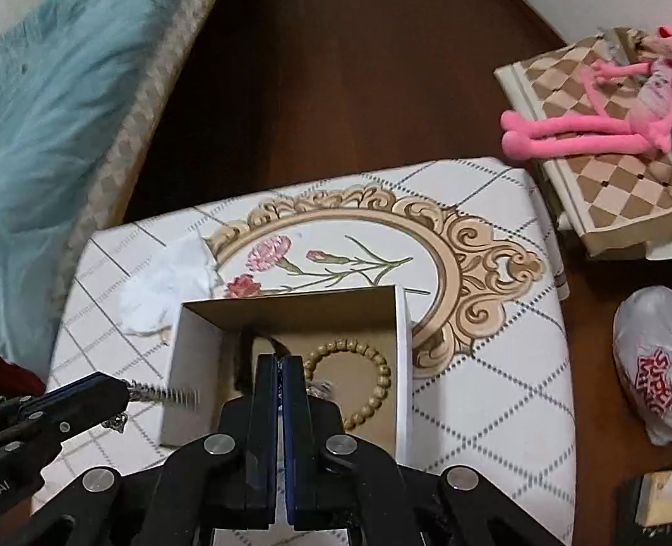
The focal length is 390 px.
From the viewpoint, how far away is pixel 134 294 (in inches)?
15.95

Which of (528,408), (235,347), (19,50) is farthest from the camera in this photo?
(19,50)

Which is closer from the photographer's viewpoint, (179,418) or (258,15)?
(179,418)

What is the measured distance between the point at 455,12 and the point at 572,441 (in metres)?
1.498

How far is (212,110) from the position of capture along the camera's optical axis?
1.290 m

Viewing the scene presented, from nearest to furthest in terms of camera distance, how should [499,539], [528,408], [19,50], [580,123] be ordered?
[499,539]
[528,408]
[580,123]
[19,50]

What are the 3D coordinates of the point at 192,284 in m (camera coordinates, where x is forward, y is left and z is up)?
(0.385, 0.148, -0.012)

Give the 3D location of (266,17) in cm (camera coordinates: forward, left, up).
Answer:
(157.1, 29.1, 123.6)

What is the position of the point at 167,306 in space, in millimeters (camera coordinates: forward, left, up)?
(382, 176, -36)

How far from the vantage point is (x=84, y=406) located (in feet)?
0.451

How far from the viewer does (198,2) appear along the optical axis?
932mm

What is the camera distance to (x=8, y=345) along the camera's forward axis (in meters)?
0.365

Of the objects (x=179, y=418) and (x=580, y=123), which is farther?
(x=580, y=123)

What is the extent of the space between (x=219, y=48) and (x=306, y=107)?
2.568 ft

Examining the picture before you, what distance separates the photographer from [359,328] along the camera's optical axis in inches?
12.48

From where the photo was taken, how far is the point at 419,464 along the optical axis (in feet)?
0.863

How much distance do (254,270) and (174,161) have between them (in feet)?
3.377

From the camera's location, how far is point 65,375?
38.9 centimetres

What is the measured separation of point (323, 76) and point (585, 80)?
86.4 cm

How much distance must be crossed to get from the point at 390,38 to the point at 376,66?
0.189 m

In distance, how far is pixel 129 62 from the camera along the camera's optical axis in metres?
0.624

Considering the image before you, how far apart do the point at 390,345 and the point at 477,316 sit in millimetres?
75
